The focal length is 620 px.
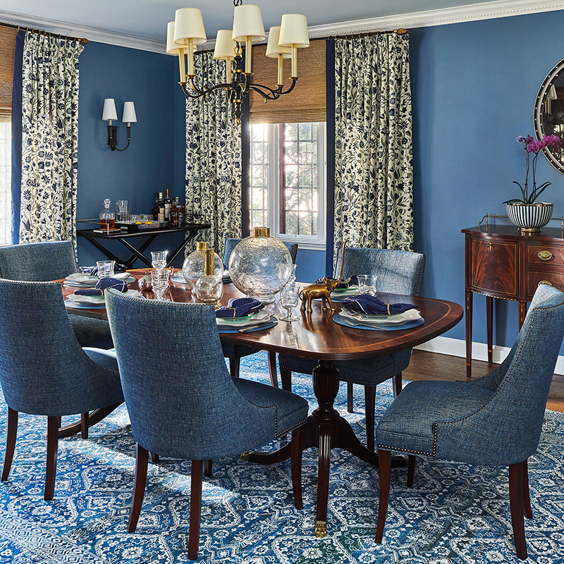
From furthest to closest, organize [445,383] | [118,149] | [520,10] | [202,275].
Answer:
1. [118,149]
2. [520,10]
3. [202,275]
4. [445,383]

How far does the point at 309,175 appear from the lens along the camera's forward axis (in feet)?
17.8

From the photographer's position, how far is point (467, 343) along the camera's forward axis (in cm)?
430

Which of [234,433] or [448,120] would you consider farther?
[448,120]

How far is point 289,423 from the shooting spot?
2.32 meters

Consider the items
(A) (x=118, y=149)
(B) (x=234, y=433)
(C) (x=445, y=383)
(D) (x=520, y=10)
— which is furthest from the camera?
(A) (x=118, y=149)

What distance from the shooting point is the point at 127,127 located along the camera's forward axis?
5387mm

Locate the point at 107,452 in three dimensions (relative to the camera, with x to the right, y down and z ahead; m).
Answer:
(-0.83, 0.81, 2.95)

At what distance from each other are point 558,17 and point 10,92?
3883 mm

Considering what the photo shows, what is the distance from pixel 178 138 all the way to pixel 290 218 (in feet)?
4.45

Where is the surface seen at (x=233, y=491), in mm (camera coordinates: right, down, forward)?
(-205, 876, 2598)

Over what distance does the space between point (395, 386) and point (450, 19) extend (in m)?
2.74

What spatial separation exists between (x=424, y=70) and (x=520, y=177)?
108cm

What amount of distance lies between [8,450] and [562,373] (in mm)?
3473

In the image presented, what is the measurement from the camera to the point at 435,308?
2.74 m

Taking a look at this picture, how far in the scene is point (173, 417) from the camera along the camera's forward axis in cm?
202

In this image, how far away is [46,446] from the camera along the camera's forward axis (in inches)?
110

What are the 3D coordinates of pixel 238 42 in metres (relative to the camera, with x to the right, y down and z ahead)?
(-0.19, -1.05, 2.74)

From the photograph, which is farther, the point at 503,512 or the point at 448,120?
the point at 448,120

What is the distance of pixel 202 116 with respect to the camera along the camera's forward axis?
5.52 m

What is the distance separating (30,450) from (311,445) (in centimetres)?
135

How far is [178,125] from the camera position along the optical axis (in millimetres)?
5867

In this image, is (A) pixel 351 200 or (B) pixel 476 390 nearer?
(B) pixel 476 390
